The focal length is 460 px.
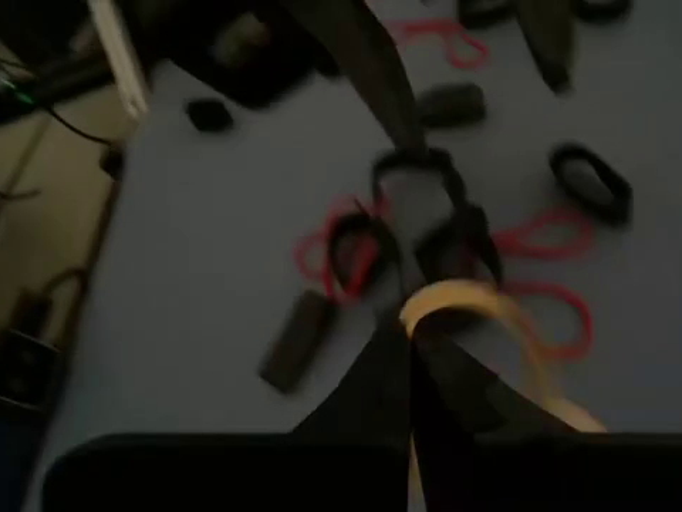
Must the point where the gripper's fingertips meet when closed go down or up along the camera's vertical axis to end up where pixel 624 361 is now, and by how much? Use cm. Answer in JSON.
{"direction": "down", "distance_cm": 2.9}

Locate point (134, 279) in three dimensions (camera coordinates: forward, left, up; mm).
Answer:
(358, 156, -18)

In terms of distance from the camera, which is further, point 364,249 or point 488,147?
point 488,147

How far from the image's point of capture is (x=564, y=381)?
20.7 cm

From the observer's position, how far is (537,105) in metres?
0.314

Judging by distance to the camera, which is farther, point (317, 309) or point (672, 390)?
point (317, 309)

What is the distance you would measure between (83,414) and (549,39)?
32.4 cm

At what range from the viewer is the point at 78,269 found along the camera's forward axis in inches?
15.25

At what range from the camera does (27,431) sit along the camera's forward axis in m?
0.295

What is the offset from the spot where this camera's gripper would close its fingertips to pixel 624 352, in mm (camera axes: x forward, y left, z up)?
(96, -114, -25)

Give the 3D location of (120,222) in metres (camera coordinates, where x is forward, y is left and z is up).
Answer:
(0.410, 0.191, 0.029)

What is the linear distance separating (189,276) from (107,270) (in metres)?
0.086

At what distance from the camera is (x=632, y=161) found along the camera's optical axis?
26.0 cm

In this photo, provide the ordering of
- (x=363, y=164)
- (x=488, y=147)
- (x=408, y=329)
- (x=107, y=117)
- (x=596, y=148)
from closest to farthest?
(x=408, y=329), (x=596, y=148), (x=488, y=147), (x=363, y=164), (x=107, y=117)

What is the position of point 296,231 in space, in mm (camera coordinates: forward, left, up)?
(326, 31, 17)

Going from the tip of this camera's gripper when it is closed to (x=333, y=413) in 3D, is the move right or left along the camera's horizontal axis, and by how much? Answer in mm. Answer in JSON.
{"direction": "left", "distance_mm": 18}

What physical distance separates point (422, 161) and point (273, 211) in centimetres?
11.6

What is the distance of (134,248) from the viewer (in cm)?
38.1

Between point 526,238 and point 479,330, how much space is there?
0.063m

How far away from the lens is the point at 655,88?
285 millimetres

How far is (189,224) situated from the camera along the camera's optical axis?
1.228 feet

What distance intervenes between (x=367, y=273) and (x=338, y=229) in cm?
4.0

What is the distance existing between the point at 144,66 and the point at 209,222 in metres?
0.306

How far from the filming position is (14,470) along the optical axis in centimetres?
28.2

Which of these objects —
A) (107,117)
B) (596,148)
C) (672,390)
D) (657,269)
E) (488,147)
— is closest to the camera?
(672,390)

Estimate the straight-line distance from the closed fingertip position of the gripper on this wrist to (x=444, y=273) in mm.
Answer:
133
